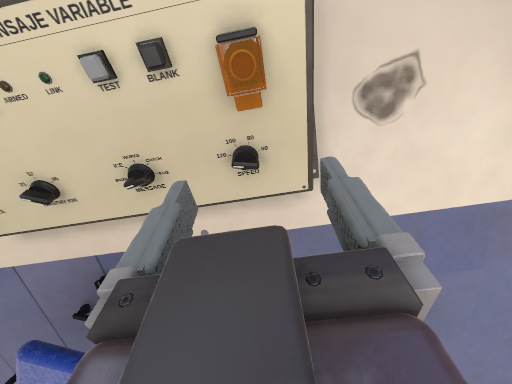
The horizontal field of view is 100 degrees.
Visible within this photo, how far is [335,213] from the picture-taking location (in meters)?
0.128

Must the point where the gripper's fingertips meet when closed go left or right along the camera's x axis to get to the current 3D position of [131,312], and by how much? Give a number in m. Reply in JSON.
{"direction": "left", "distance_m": 0.038}

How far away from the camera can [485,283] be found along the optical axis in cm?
137.2

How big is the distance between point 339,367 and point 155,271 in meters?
0.086

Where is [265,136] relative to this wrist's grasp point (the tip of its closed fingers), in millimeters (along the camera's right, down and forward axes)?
(14, -71, 135)

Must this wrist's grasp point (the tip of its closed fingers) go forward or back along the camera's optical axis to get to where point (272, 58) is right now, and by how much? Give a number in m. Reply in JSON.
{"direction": "forward", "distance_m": 0.077}

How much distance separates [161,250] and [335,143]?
0.341 meters

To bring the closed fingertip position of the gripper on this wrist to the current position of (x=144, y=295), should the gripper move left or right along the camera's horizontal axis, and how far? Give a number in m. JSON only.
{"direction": "left", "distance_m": 0.036}

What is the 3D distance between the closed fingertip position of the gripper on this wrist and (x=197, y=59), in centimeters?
17.0

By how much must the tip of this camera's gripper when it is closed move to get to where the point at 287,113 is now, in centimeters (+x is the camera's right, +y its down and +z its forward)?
(4.1, -9.5, 11.6)

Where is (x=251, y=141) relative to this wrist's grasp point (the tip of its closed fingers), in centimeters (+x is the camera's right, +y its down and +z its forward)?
(-0.5, -6.5, 13.9)

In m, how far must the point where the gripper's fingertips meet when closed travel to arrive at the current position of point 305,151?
0.177

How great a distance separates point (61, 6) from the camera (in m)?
0.203

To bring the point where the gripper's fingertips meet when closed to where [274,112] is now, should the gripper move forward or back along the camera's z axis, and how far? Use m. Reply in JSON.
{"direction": "forward", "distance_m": 0.115}

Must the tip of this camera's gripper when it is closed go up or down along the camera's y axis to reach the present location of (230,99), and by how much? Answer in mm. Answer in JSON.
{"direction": "up", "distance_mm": 108}

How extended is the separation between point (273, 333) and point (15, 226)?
566mm

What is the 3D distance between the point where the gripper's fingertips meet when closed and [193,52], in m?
0.174

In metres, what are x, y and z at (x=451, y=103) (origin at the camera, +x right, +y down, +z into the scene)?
(0.313, -0.142, 0.344)

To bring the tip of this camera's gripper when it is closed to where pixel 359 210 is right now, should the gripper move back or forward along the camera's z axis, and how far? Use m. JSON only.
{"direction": "back", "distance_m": 0.060}

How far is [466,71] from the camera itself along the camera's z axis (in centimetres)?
32.8
